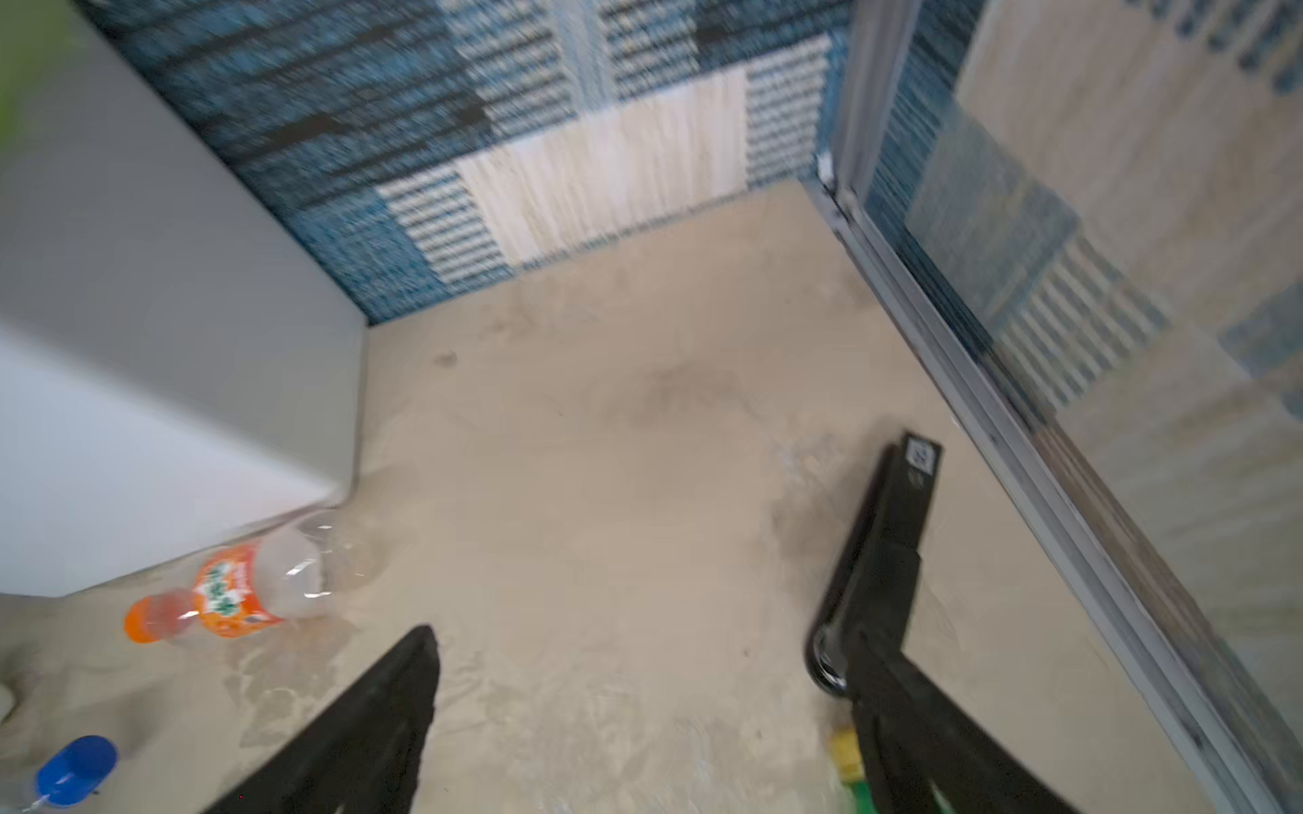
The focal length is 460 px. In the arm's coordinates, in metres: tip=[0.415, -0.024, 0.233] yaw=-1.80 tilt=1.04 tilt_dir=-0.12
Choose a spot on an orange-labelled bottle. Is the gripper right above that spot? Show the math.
Orange-labelled bottle: at (239, 592)
Spot straight below the gripper: (706, 692)
Offset right in the image: about -0.293 m
Offset up in the image: about 0.055 m
Image right, in the arm's axes = (cos(yaw), sin(yaw)) = (cos(-1.80), sin(-1.80)) = (-0.227, -0.974)
Image up, in the arm's axes = (-sin(yaw), cos(yaw)) = (0.974, -0.227)
Move = offset right * image right + offset up * image up = -0.293 * (-0.227, -0.974) + 0.055 * (0.974, -0.227) = (0.120, 0.273) m
Goal = tip + move = (0.415, -0.024) + (0.120, 0.273) = (0.535, 0.249) m
Distance to move = sqrt(0.120^2 + 0.273^2) = 0.298 m
Lined up (within 0.02 m)? 0.298 >= 0.02, so no
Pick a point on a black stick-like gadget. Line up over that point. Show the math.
Black stick-like gadget: at (884, 536)
Spot straight below the gripper: (706, 692)
Offset right in the image: about 0.102 m
Offset up in the image: about 0.064 m
Image right, in the arm's axes = (cos(yaw), sin(yaw)) = (cos(-1.80), sin(-1.80)) = (-0.227, -0.974)
Image up, in the arm's axes = (-sin(yaw), cos(yaw)) = (0.974, -0.227)
Move = offset right * image right + offset up * image up = 0.102 * (-0.227, -0.974) + 0.064 * (0.974, -0.227) = (0.039, -0.114) m
Goal = tip + move = (0.415, -0.024) + (0.039, -0.114) = (0.454, -0.138) m
Distance to move = sqrt(0.039^2 + (-0.114)^2) = 0.120 m
Lined up to begin with (within 0.02 m)? 0.120 >= 0.02, so no
